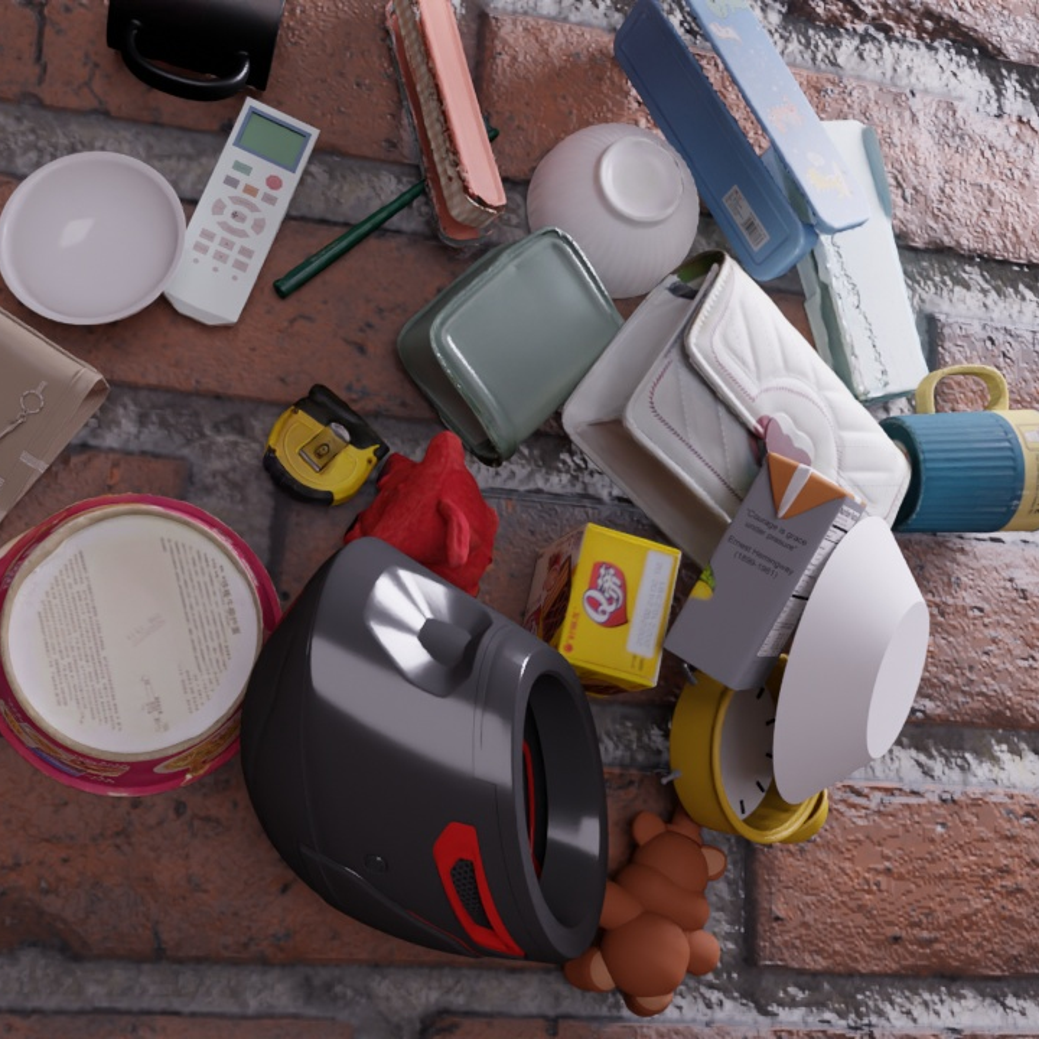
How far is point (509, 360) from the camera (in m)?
0.80
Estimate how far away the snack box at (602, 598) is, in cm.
79.5
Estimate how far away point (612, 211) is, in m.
0.84
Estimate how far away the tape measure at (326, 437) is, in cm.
80.5
